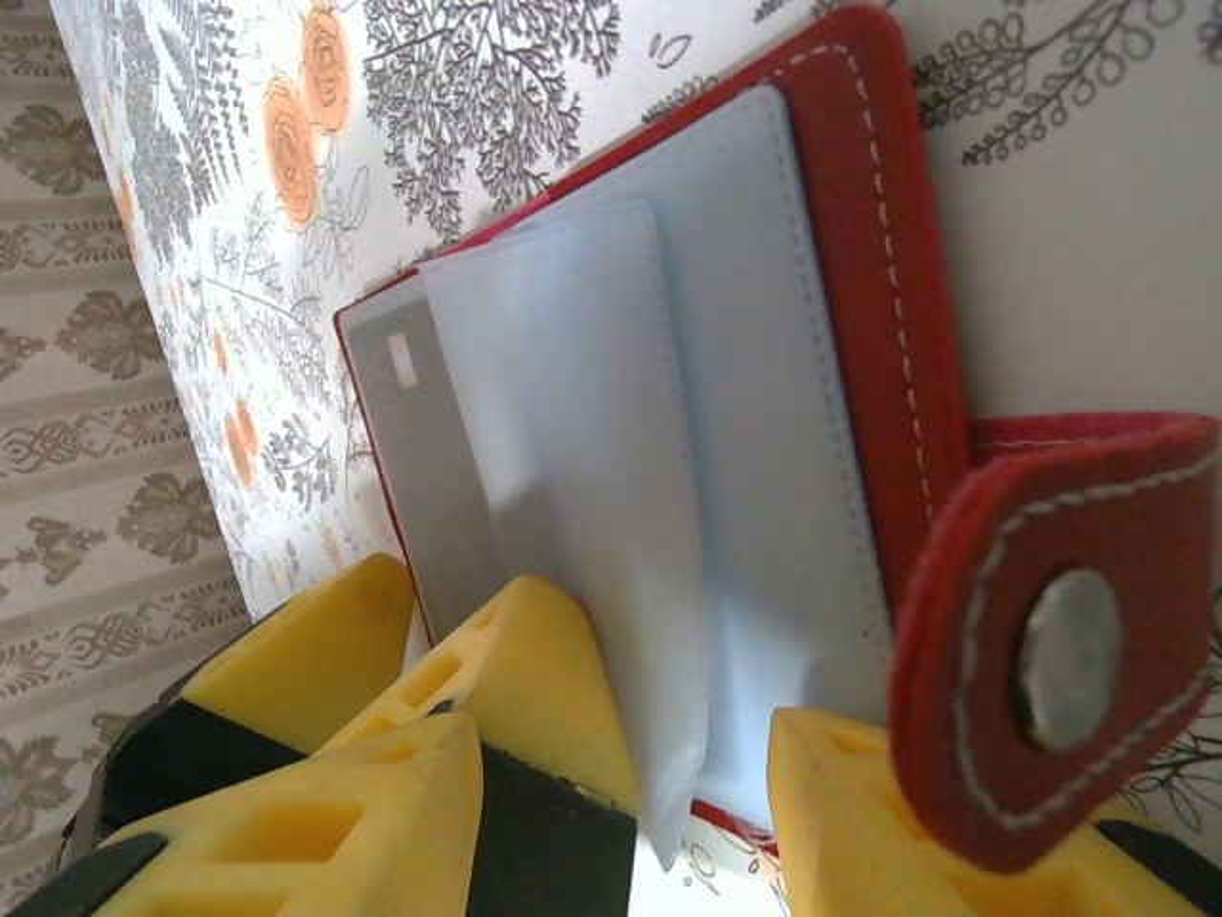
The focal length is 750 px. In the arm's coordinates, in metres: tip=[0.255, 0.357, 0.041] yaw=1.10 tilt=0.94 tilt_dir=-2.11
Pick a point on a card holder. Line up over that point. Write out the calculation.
Card holder: at (869, 249)
Spot straight below the gripper: (746, 675)
Error right in the picture ≈ 0.013 m
Error up in the picture ≈ 0.059 m
Picture right, in the arm's axes = (cos(yaw), sin(yaw)) = (cos(1.10), sin(1.10)) = (0.454, 0.891)
Picture up, in the arm's axes = (-sin(yaw), cos(yaw)) = (-0.891, 0.454)
Move = error right × picture right + error up × picture up = 0.013 × (0.454, 0.891) + 0.059 × (-0.891, 0.454) = (-0.047, 0.038) m
New position = tip + move = (0.255, 0.357) + (-0.047, 0.038) = (0.208, 0.395) m
Distance to move = √((-0.047)² + 0.038²) = 0.060 m
Lined up already (within 0.02 m)? 0.060 ≥ 0.02, so no
